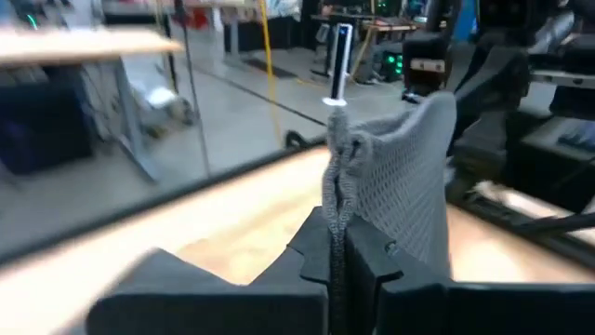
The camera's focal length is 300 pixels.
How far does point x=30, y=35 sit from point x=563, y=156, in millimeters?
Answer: My estimate is 2669 millimeters.
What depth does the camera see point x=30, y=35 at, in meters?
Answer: 1.823 meters.
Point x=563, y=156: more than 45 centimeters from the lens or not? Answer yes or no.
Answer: Yes.
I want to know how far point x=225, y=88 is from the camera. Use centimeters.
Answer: Estimated at 393.5 centimeters.
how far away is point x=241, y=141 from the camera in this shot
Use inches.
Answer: It's 105.0 inches away.
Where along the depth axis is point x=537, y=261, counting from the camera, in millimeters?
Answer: I'd estimate 514 millimeters.
